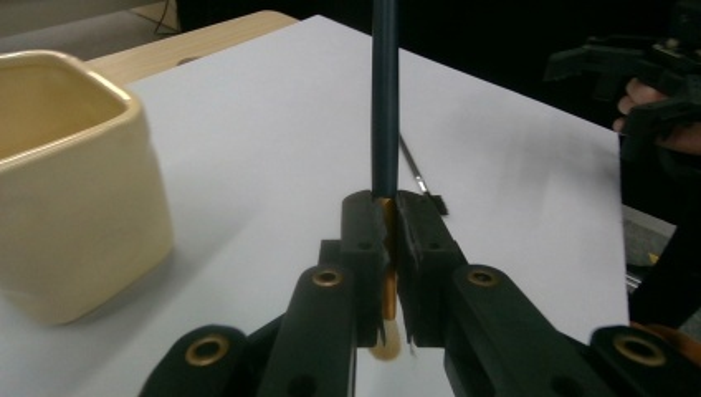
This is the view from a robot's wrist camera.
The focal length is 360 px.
What's the distance to the surface at (349,50) from the camera position (metres)?

0.525m

Of the surface at (352,114) and the surface at (144,290), which sits deeper in the scene?

the surface at (352,114)

Along the optical axis, what's the offset from the surface at (27,353) to the surface at (554,121) (metres)?

0.311m

The surface at (116,260) and the surface at (321,50): how much farther off is the second one (metres)?

0.316m

How much distance lies between the surface at (27,353) and the surface at (321,50), point to point (metres)?

0.452m

